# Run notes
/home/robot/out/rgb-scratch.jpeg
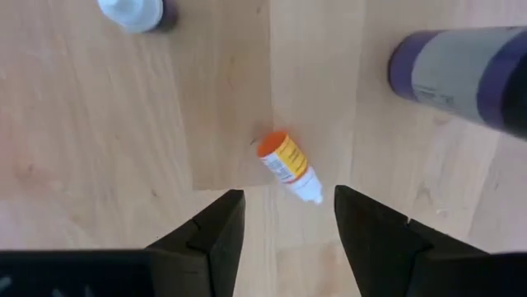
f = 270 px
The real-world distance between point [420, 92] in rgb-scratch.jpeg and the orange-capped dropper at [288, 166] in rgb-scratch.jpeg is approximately 7.0 centimetres.
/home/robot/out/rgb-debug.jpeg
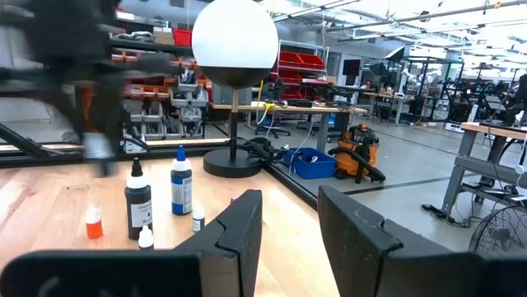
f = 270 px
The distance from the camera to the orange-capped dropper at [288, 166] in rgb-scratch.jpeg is 13.4 centimetres.
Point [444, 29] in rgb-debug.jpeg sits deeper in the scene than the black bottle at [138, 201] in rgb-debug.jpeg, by 476.8 centimetres.
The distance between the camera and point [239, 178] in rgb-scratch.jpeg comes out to 15.1 centimetres.
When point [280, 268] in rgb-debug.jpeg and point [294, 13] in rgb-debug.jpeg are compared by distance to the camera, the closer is point [280, 268] in rgb-debug.jpeg.
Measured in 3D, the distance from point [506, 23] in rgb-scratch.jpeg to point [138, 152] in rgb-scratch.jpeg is 19.8 centimetres.
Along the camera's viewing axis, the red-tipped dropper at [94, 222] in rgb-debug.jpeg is 38.1 centimetres out.
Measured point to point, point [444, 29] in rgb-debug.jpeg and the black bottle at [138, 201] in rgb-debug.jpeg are 648.1 centimetres apart.
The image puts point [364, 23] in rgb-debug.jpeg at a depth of 525.6 centimetres.
